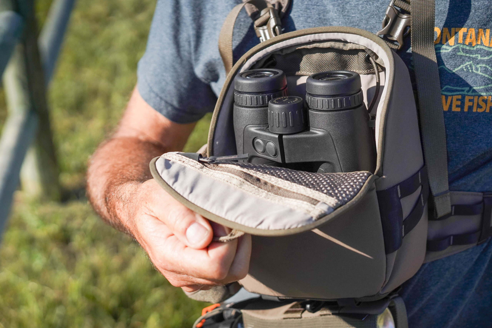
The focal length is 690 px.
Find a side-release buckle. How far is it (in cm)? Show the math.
Pixel: (268, 24)
Edges: (263, 41), (272, 7)
Span in pixels = sqrt((272 - 263)^2 + (41 - 7)^2) = 35 px
Actual span: about 3.6 cm
Depth = focal length * actual span / span in pixels = 690 * 3.6 / 35 = 71.0 cm
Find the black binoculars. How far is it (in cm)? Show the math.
Pixel: (303, 122)
Edges: (234, 106), (373, 138)
Span in pixels = sqrt((373 - 234)^2 + (138 - 106)^2) = 143 px
Actual span: about 12.8 cm
Depth = focal length * actual span / span in pixels = 690 * 12.8 / 143 = 61.8 cm
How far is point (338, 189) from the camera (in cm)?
54.8
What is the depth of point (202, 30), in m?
0.775
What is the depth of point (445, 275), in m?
0.721
